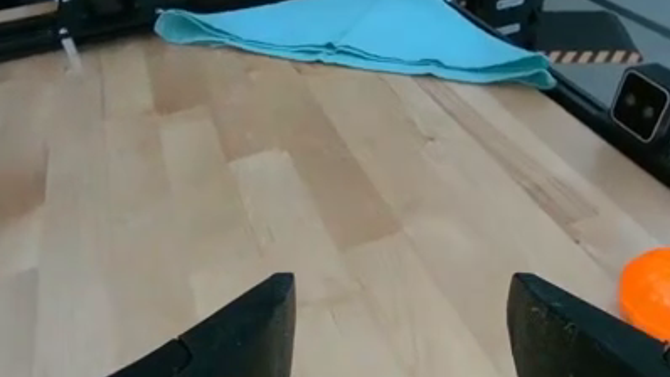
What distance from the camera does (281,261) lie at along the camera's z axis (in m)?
0.352

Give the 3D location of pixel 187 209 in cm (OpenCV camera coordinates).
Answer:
(-10.7, 1.5, 40.1)

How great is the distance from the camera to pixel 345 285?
33.2cm

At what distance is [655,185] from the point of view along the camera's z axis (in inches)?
14.79

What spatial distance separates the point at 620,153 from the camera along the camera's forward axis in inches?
15.99

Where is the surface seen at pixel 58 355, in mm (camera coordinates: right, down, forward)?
(-157, 95, 312)

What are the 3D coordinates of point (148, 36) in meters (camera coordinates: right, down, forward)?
(-0.216, -0.177, 0.645)

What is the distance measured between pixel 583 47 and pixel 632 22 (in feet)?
1.196

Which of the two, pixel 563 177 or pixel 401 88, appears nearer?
pixel 563 177

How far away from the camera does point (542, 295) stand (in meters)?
0.090

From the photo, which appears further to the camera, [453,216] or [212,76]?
[212,76]

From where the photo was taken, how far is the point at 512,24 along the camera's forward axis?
2.639ft

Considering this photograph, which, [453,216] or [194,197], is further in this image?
[194,197]

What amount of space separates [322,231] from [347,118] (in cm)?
13.7

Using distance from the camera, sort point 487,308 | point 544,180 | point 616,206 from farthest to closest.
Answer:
point 544,180, point 616,206, point 487,308

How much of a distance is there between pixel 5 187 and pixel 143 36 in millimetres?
274

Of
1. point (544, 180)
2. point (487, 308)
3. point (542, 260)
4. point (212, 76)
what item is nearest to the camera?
point (487, 308)

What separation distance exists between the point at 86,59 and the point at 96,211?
0.275 m

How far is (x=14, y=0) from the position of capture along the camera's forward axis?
89.2 centimetres

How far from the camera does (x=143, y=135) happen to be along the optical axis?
48.2 cm

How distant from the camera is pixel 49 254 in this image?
0.376 metres

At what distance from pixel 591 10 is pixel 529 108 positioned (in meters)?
2.368

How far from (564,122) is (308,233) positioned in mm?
237
